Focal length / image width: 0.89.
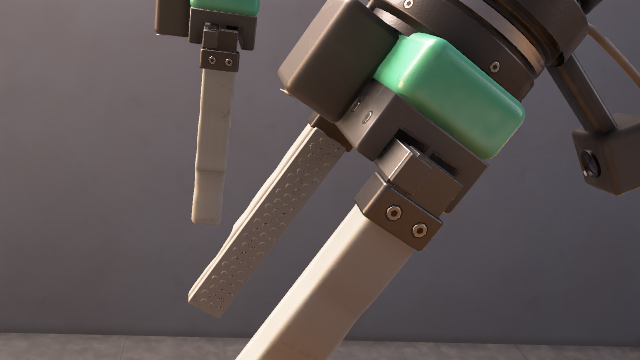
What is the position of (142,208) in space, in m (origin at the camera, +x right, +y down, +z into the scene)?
(-0.517, 0.083, 1.662)

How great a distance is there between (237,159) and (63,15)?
586mm

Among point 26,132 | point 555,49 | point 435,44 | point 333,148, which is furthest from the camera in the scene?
point 26,132

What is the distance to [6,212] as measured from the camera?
5.248ft

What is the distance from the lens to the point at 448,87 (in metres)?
0.16

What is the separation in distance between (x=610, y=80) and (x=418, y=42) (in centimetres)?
185.8

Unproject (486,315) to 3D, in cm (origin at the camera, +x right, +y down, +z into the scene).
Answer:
(58.5, 47.6, 200.3)

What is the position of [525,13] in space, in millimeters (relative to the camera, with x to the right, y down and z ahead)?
(60, -49, 167)

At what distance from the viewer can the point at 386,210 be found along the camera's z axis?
0.15 metres

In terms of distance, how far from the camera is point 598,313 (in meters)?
2.09

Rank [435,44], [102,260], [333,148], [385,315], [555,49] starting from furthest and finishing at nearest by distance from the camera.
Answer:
[385,315]
[102,260]
[333,148]
[555,49]
[435,44]

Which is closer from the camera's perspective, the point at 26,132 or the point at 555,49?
the point at 555,49

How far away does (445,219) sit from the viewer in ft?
6.06

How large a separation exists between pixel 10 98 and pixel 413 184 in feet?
5.26

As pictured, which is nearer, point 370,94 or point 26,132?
point 370,94

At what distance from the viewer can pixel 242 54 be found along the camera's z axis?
5.132 feet

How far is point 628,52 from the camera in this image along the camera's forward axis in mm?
1757

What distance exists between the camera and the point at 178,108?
1.58 metres

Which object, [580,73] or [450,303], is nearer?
[580,73]

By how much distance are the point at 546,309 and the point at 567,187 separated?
0.47 meters

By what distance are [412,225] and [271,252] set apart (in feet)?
5.40

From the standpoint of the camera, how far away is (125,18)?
148.4 centimetres

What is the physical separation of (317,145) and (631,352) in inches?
91.05
